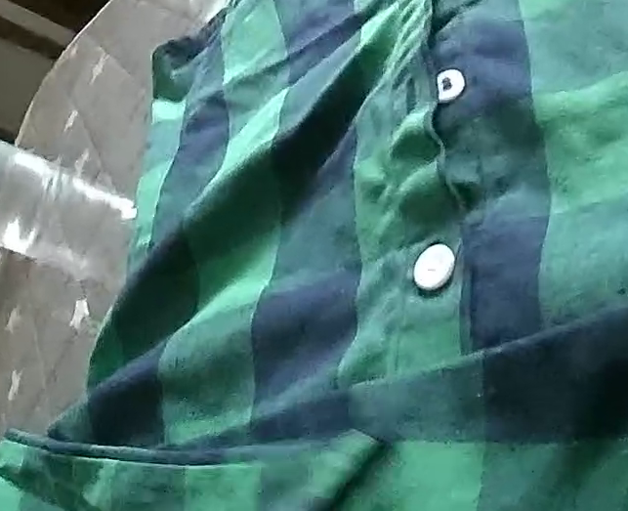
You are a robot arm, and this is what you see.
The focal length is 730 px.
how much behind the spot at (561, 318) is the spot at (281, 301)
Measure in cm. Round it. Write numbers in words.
Eight centimetres.
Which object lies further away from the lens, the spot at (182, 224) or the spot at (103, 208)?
The spot at (103, 208).
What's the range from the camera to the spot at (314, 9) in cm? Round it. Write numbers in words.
Thirty-two centimetres.
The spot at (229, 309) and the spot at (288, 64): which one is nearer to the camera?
The spot at (229, 309).
